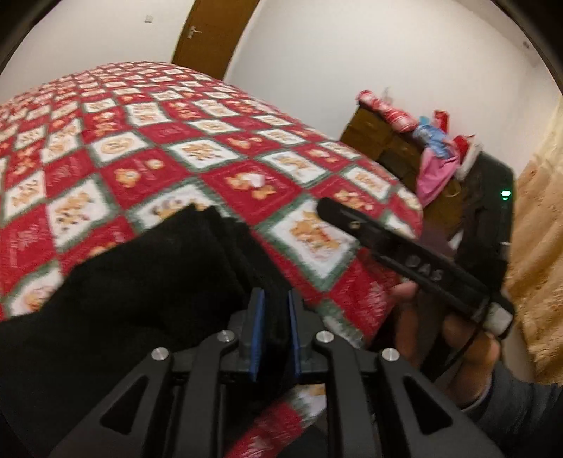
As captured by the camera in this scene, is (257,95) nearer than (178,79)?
No

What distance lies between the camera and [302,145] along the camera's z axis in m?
0.39

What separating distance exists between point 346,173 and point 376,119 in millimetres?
1297

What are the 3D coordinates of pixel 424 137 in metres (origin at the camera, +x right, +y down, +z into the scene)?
(1.037, -0.714, 1.106)

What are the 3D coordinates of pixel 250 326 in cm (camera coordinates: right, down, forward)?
(-0.9, 3.3, 7.8)

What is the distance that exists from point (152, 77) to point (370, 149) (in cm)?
141.3

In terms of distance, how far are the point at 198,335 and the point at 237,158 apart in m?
0.24

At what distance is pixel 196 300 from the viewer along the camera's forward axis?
118 millimetres

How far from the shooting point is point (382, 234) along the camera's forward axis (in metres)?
0.10

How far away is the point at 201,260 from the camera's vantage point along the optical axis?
12.5 cm

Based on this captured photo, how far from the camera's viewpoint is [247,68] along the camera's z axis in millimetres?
2061

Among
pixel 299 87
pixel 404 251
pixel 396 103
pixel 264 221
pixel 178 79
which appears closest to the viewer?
pixel 404 251

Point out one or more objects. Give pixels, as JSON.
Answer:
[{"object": "black pants", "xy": [147, 278]}]

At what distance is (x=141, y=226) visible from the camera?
0.17 m

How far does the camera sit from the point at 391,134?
3.997ft

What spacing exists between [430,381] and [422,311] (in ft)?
0.21

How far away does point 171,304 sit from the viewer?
11.6cm

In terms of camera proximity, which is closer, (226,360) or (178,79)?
(226,360)
